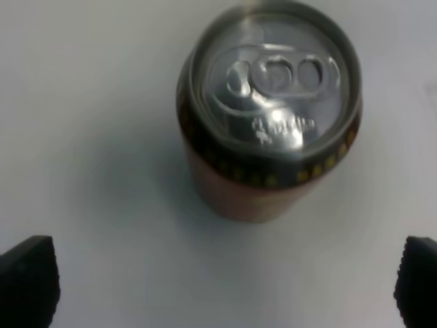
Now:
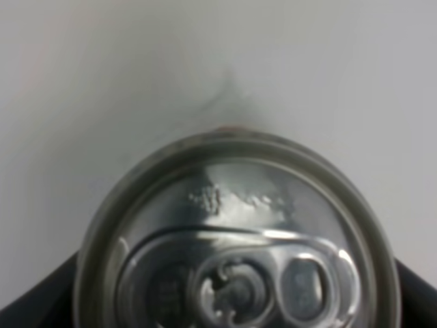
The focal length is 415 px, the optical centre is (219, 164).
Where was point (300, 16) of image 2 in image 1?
out of view
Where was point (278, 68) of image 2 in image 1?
out of view
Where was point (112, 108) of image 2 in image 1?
[409, 36]
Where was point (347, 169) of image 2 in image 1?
out of view
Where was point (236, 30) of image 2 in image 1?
out of view
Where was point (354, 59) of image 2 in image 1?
out of view
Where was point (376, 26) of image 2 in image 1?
out of view
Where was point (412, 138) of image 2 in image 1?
out of view
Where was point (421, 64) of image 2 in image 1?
out of view
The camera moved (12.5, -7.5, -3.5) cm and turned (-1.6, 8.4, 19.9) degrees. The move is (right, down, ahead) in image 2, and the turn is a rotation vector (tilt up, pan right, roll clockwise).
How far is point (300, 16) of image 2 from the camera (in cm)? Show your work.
In image 1: out of view, so can't triangulate
Depth by eye ≈ 33.7 cm
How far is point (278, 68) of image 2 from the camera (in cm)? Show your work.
In image 1: out of view, so can't triangulate
Depth by eye ≈ 32.5 cm
